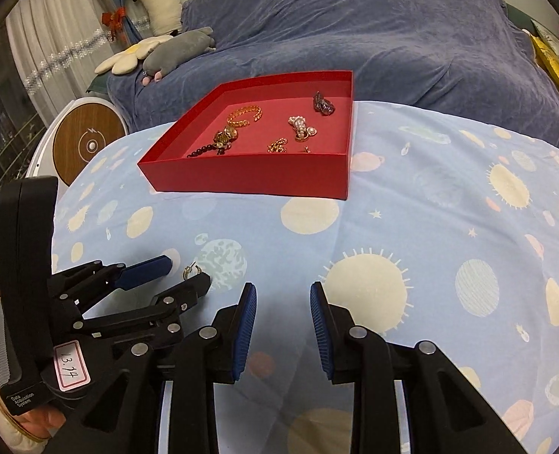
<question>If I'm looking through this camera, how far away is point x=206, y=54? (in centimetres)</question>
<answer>91.9</answer>
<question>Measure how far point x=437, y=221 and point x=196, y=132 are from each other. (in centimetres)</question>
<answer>34.9</answer>
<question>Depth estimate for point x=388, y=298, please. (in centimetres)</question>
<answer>14.4</answer>
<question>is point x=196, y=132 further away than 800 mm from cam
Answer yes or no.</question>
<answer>no</answer>
